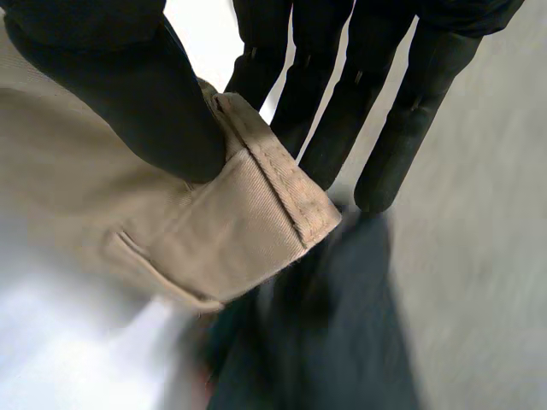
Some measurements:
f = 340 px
<question>The point at (211,65) nearer to the lens than the point at (384,189)?
[A] Yes
[B] No</question>
<answer>[B]</answer>
<question>What depth does the camera see the point at (490,266) at?
[A] 2.968 m
[B] 1.350 m
[C] 0.279 m
[D] 0.614 m</question>
<answer>[D]</answer>
<question>Compare the depth of the point at (19,377) and the point at (396,260). Which is farther?
[A] the point at (19,377)
[B] the point at (396,260)</question>
<answer>[B]</answer>
<question>Given 0.3 m, is the point at (457,301) nearer the camera than that?
[A] Yes
[B] No</question>
<answer>[B]</answer>
<question>For the log: distance between the point at (211,65) and the point at (490,266)?
[A] 0.594 m
[B] 0.312 m</question>
<answer>[A]</answer>
